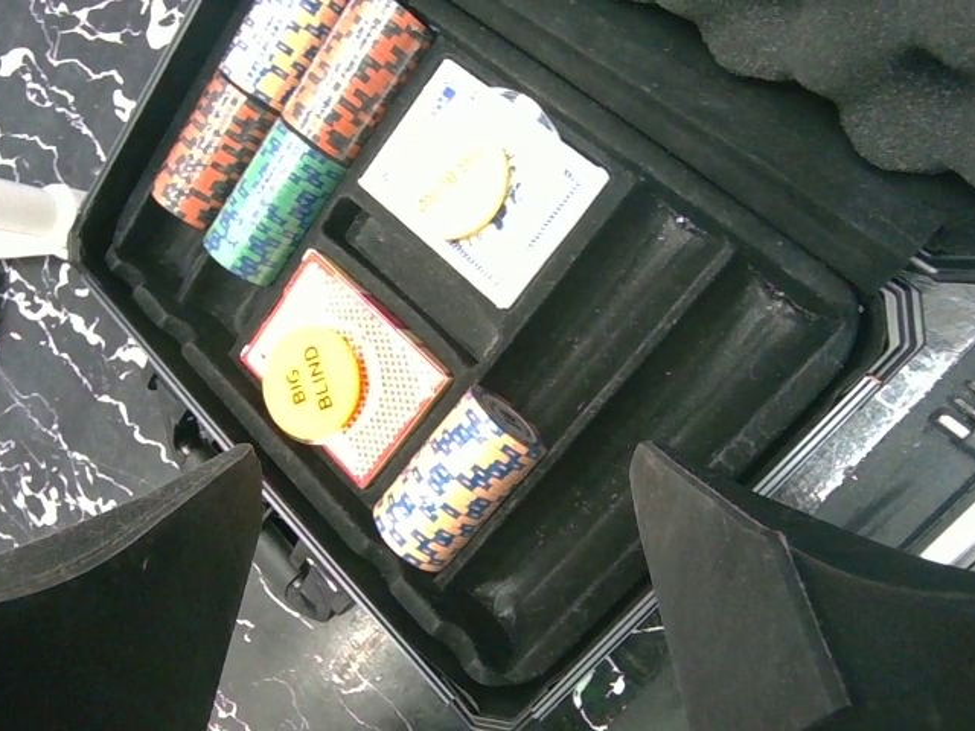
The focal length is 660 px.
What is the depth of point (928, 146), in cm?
18.0
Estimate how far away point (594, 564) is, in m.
0.260
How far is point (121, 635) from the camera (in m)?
0.085
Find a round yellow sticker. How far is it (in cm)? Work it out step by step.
Location: (314, 379)
Edge pixels: (289, 335), (335, 433)
Apparent size = √((335 − 289)² + (433 − 335)²) = 108 px
Physical size ≈ 4.8 cm
Depth = focal length × physical size / apparent size = 660 × 4.8 / 108 = 29.3 cm
